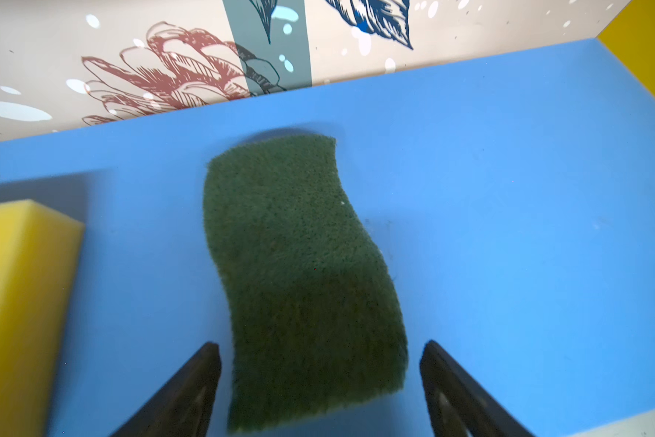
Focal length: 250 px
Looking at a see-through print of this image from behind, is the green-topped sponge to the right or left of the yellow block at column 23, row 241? Left
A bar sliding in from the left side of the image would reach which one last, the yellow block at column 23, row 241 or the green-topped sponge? The green-topped sponge
